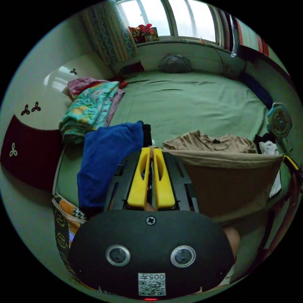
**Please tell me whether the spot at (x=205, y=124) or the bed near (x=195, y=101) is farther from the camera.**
bed near (x=195, y=101)

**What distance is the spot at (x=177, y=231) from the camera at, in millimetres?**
42

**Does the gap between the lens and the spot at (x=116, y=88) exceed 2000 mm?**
no

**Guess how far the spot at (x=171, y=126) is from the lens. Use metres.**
0.561

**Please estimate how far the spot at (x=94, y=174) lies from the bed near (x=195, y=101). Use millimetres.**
906

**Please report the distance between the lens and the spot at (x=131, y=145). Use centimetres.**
38.8

